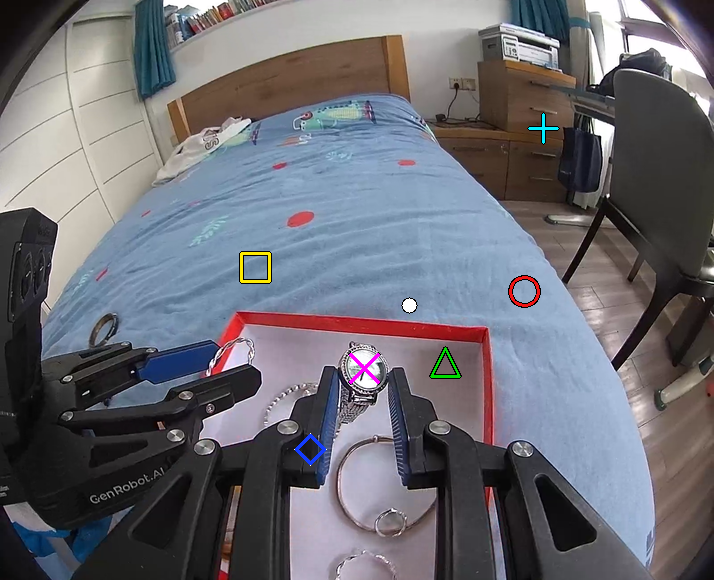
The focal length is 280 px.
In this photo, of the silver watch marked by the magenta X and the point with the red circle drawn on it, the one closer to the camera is the silver watch marked by the magenta X.
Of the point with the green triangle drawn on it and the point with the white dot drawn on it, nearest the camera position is the point with the green triangle drawn on it.
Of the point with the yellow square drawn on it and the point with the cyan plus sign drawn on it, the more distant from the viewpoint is the point with the cyan plus sign drawn on it.
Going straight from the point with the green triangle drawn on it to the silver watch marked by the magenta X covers 95 mm.
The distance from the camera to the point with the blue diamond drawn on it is 69 mm.
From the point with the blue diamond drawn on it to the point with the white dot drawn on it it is 191 mm.
